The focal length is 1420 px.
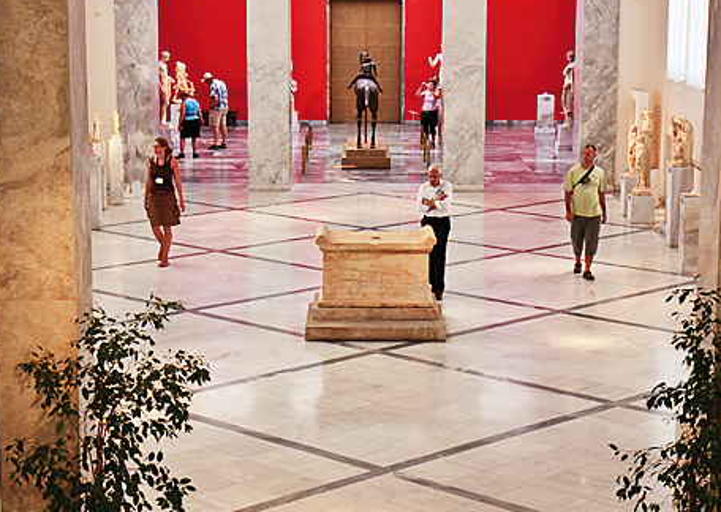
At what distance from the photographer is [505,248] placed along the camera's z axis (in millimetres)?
18041

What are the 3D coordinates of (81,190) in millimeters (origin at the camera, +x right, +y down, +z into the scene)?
(-1455, -342, 7464)

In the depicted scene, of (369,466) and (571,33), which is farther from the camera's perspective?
(571,33)

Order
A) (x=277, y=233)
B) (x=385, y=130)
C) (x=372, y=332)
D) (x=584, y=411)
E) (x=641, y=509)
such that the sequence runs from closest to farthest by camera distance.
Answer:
(x=641, y=509)
(x=584, y=411)
(x=372, y=332)
(x=277, y=233)
(x=385, y=130)

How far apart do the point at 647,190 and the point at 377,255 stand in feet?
25.7

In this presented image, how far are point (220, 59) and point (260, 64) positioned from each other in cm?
1229

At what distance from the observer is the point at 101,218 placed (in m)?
20.2

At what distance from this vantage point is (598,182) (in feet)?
51.3

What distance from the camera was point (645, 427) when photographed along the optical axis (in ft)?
34.7

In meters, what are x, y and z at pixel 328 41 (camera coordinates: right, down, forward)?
(-0.79, -5.21, 34.71)

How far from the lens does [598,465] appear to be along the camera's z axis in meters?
9.74

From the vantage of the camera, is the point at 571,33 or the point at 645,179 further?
the point at 571,33

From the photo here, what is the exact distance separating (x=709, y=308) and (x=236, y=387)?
5397 millimetres

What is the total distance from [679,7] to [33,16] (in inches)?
623

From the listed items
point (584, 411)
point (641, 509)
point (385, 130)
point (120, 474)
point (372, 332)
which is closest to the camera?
point (120, 474)

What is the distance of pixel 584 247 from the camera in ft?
53.4

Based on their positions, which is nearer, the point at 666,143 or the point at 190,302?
the point at 190,302

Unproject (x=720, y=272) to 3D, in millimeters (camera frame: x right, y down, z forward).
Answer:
(1857, 86, 7304)

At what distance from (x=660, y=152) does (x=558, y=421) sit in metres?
12.6

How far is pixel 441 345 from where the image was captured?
42.9 feet

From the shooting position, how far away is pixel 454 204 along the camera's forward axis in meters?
21.9

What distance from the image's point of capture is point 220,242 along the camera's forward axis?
60.9 ft

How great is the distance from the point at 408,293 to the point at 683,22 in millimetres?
9240
